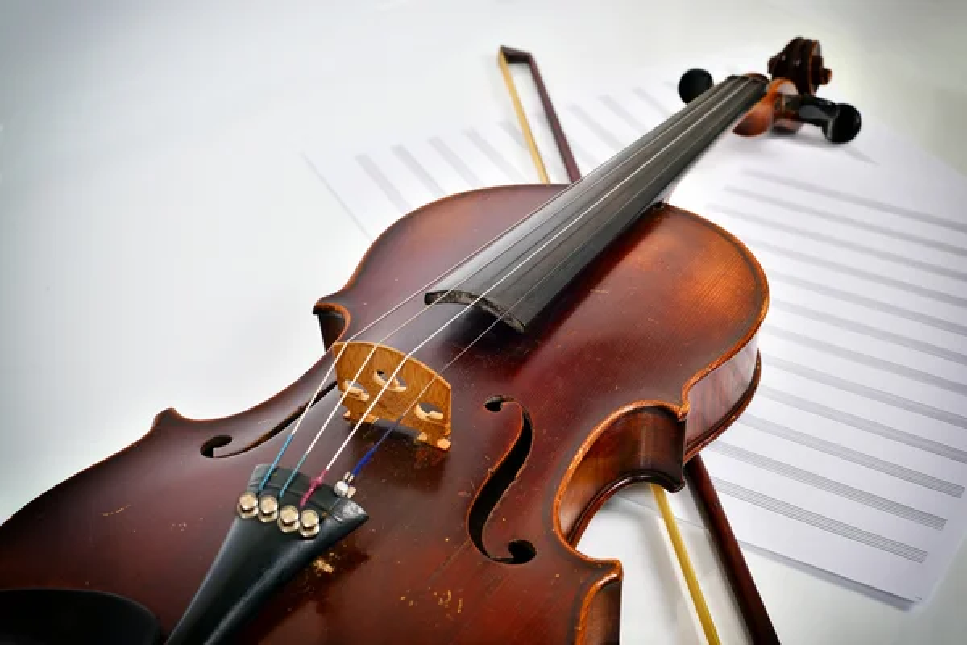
the violin bridge longest dimension (millimeters): 44
the tuning peg seen at (829,118) compared to the violin bridge, nearer: violin bridge
camera depth of the f-hole seen at (500,489) (millimeters): 480
the violin bridge seen at (394,391) distance from the f-hole seen at (500,489) (millimeters): 46
